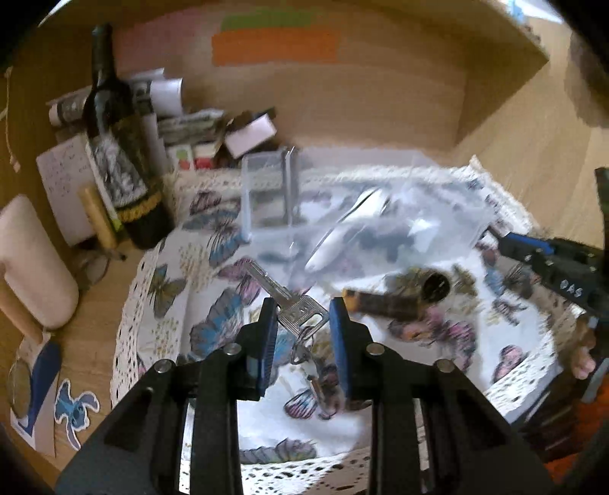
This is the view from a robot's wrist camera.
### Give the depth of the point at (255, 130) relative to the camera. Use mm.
Close to 306 millimeters.

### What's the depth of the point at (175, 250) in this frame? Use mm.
Maybe 243 millimeters.

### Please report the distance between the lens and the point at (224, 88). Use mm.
Depth: 307 millimeters.

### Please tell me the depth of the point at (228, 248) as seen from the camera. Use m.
0.247 meters or so.

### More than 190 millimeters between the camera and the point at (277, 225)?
Yes.

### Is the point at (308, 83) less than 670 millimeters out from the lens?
Yes.

